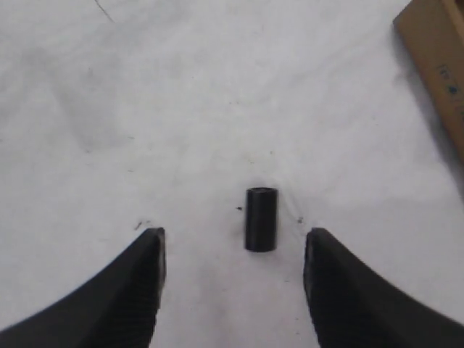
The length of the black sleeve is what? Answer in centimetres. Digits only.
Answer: 3.6
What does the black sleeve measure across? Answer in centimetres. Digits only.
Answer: 1.9
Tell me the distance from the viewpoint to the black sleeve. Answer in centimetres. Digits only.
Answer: 19.5
